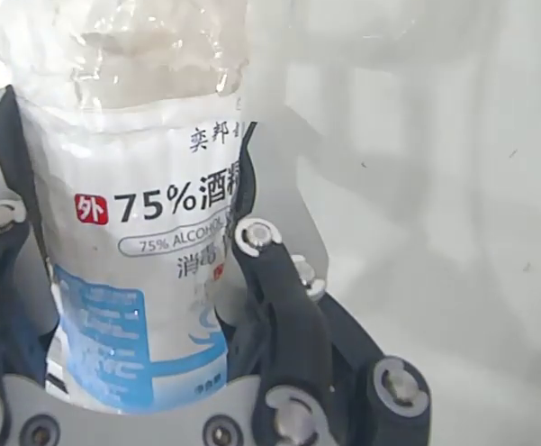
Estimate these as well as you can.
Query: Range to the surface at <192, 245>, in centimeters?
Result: around 10.5 centimeters
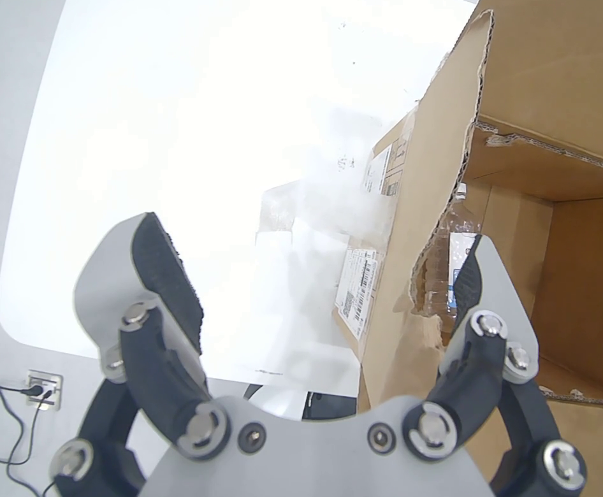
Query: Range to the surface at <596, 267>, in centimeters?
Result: around 34.2 centimeters
